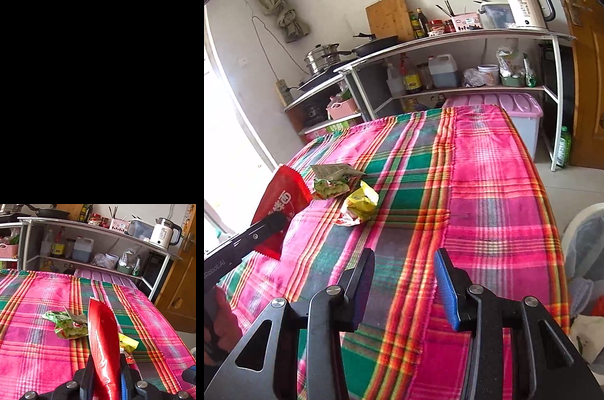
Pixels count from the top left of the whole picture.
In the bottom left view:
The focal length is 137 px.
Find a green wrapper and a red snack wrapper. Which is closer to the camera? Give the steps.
Green wrapper: at (68, 325), depth: about 20.8 cm
Red snack wrapper: at (102, 338), depth: about 10.4 cm
Depths: 10.4 < 20.8
Answer: red snack wrapper
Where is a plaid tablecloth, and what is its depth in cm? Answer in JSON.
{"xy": [7, 347], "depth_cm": 16.4}
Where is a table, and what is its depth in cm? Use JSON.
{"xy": [174, 351], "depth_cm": 27.3}
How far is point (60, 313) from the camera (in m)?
0.211
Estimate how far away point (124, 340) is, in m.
0.214
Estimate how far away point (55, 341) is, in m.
0.206
